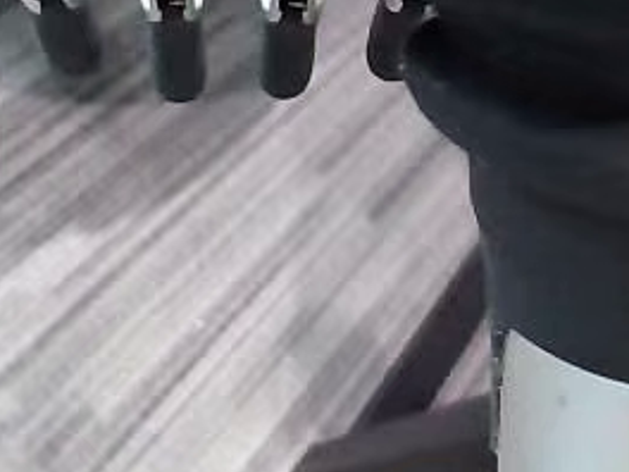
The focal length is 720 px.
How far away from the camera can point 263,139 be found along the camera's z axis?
29.86 inches

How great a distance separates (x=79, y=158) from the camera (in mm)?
670

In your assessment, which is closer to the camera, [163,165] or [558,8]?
[558,8]

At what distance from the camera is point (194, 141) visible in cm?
72.5

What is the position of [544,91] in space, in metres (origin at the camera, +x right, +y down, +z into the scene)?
(0.021, -0.013, 0.068)

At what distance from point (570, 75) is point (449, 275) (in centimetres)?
72.0

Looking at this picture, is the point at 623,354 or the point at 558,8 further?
the point at 623,354

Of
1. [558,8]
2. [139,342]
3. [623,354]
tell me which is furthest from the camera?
[139,342]

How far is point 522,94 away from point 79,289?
0.599 meters

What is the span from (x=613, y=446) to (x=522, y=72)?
62mm

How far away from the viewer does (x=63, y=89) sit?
0.690 metres

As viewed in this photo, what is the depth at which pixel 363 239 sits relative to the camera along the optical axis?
2.471ft

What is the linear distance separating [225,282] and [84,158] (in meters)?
0.178

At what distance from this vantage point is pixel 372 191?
0.784 metres

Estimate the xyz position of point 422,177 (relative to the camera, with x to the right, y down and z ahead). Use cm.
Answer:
(11.8, -6.4, 81.6)

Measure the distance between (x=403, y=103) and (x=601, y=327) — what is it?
0.784 meters

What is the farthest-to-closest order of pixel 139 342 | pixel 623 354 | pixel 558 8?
pixel 139 342 > pixel 623 354 > pixel 558 8

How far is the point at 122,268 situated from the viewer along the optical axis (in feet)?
2.110

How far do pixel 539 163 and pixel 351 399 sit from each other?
0.625 meters

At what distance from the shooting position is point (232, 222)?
70.5 centimetres

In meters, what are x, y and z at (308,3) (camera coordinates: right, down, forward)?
(-0.002, -0.047, 0.149)

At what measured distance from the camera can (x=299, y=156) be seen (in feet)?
2.514
